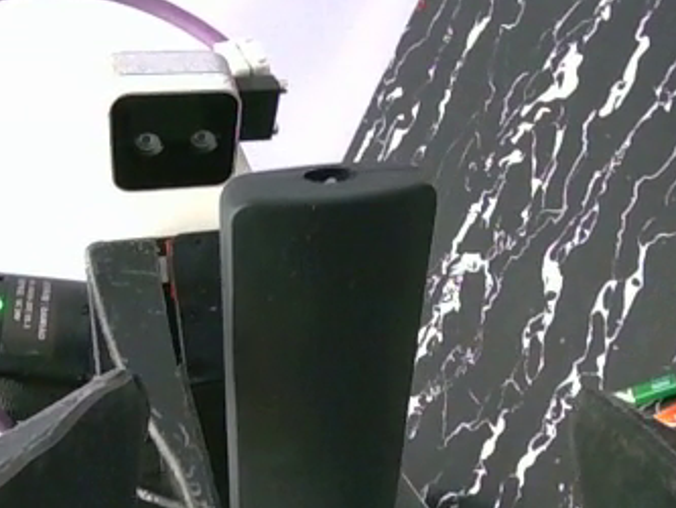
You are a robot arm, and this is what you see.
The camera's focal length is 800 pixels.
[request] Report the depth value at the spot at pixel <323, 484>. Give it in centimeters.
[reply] 16.4
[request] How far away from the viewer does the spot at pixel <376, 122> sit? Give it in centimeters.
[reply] 73.1
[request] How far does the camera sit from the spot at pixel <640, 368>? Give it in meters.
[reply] 0.415
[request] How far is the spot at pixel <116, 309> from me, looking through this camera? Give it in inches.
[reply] 9.3
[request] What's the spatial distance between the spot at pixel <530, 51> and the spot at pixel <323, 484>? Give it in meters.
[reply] 0.474
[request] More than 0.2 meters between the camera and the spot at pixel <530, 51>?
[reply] yes
